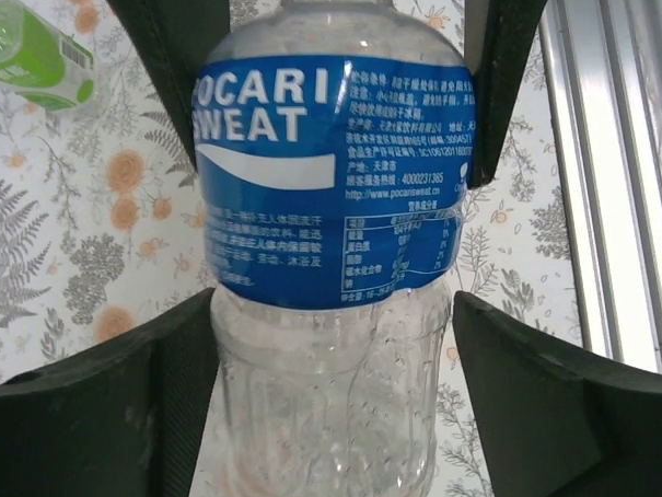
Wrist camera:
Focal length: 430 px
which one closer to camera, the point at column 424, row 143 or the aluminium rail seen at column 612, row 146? point at column 424, row 143
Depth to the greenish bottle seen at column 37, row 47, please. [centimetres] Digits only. 33.5
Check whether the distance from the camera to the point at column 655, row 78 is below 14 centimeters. nope
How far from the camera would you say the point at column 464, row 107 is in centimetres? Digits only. 8.3
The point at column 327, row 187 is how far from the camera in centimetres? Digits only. 7.4
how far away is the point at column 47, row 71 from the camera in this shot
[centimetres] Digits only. 34.9
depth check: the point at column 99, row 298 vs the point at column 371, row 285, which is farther point at column 99, row 298
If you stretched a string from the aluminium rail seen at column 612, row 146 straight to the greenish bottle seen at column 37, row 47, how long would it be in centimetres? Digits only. 44.5
